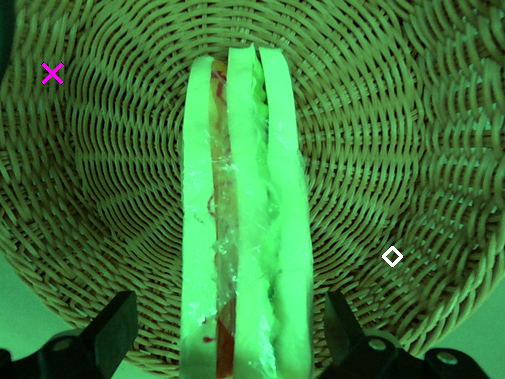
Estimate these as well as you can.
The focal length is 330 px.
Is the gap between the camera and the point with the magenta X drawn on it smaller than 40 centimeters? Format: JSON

{"estimate": true}

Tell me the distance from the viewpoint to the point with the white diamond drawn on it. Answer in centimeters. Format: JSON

{"estimate_cm": 19.2}

